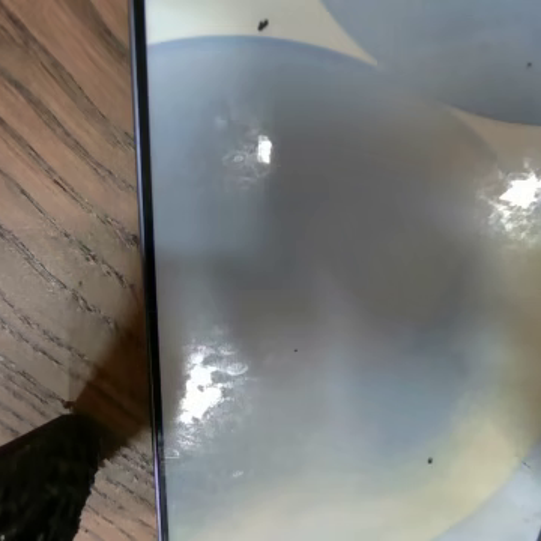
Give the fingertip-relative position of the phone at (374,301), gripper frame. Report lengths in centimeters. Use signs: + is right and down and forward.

0.9, -3.1, 0.2

